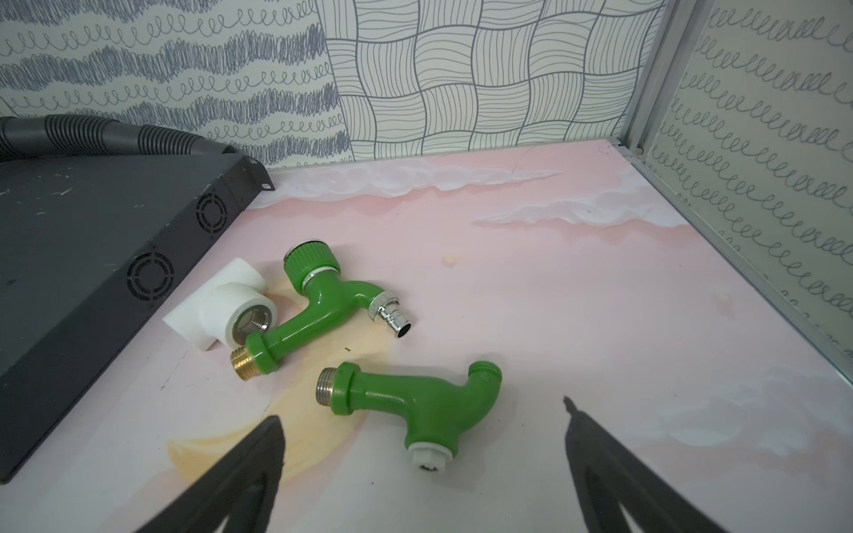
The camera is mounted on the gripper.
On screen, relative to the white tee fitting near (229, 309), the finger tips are lower.
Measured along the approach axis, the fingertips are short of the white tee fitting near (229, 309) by 9.9 centimetres.
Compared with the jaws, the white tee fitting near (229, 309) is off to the left.
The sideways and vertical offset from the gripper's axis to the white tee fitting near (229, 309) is 12.9 centimetres left and 2.6 centimetres down.
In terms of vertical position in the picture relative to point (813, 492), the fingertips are further up.
